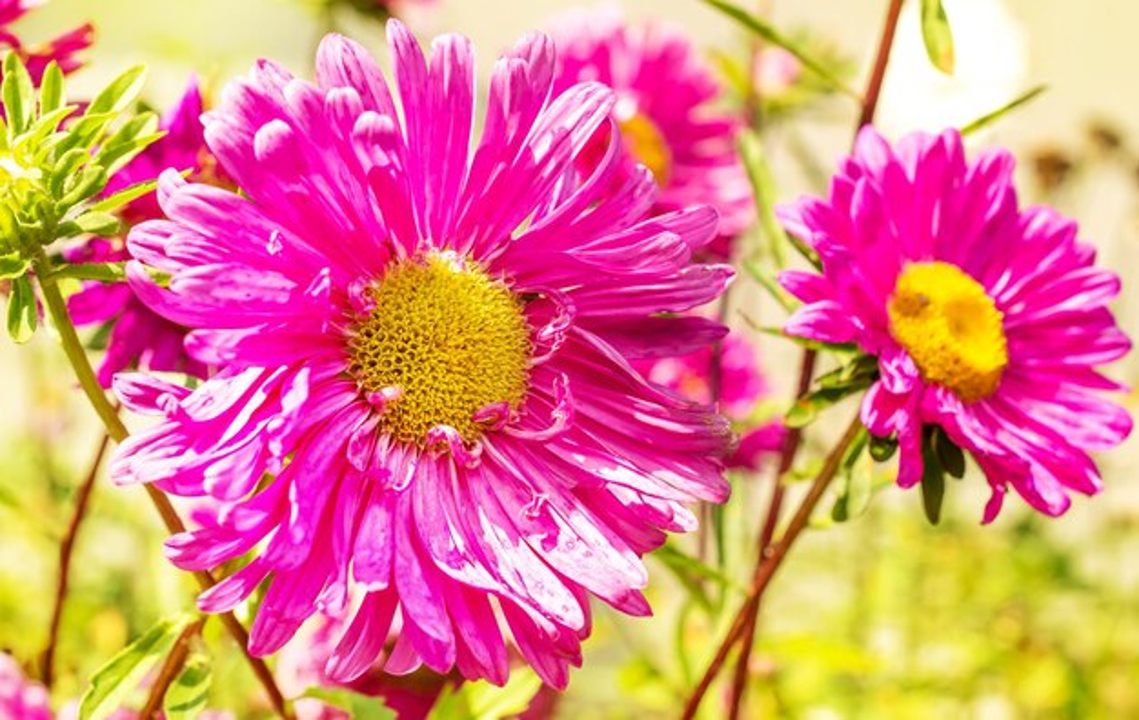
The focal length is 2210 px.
viewer distance to the flower stem located at (768, 535):
35.5 centimeters
est. length of the smaller pink aster flower located at (963, 313):
6.1 centimeters
the smaller pink aster flower located at (963, 313) camera distance:
32.3 centimeters
width across the yellow disc floret located at (441, 346):
2.3 centimeters
